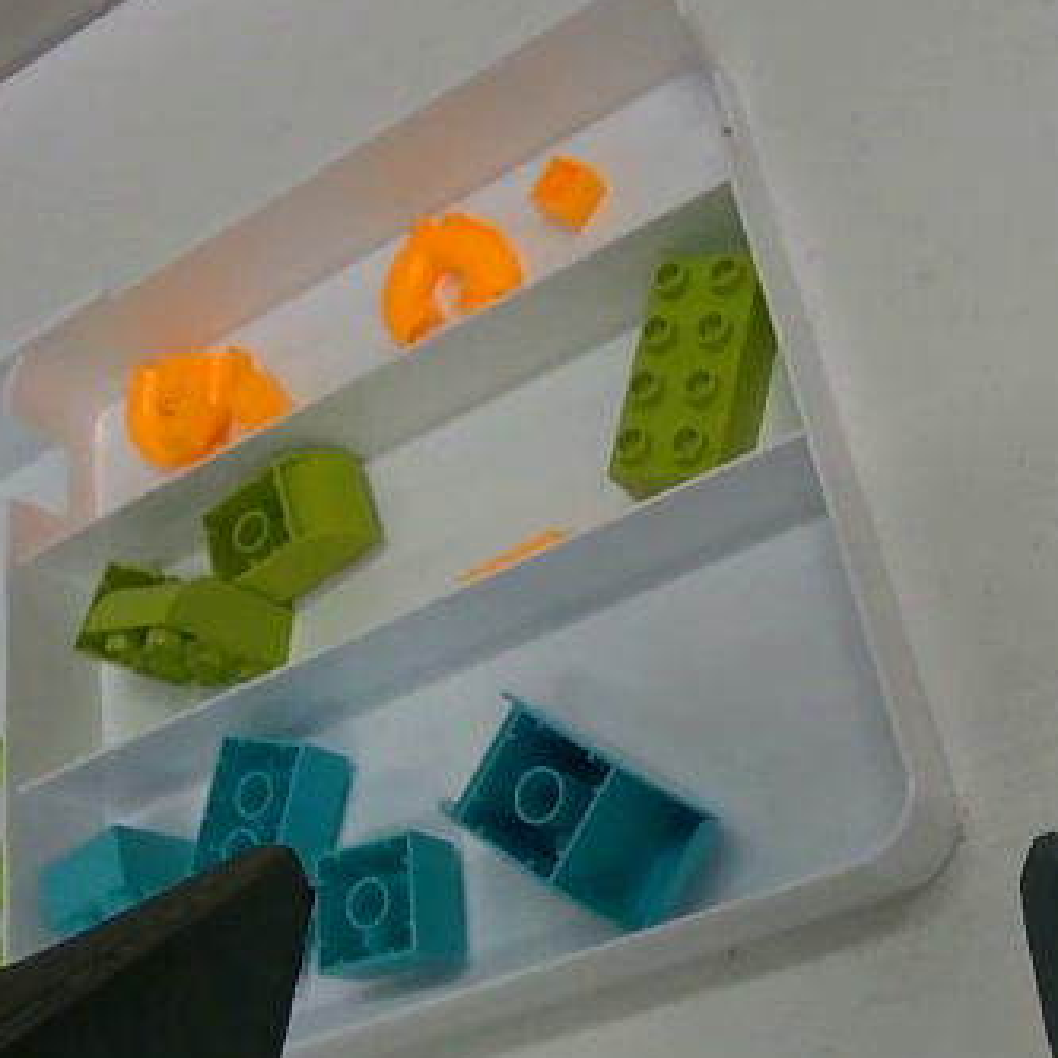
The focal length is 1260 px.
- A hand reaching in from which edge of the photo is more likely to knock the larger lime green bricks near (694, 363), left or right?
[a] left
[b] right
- b
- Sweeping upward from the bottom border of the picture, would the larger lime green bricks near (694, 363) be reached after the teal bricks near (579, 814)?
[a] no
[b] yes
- b
